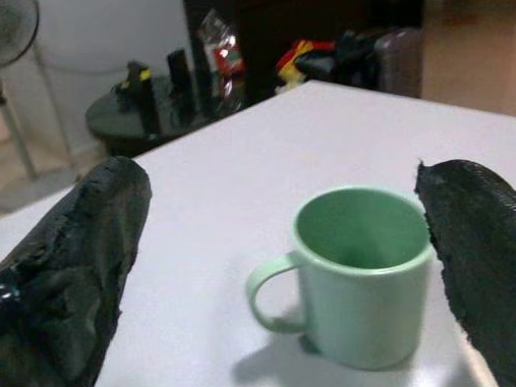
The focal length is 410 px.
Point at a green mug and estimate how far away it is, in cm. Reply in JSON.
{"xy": [362, 275], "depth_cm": 21.4}
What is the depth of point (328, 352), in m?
0.25
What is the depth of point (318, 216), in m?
0.27
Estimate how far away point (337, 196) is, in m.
0.28
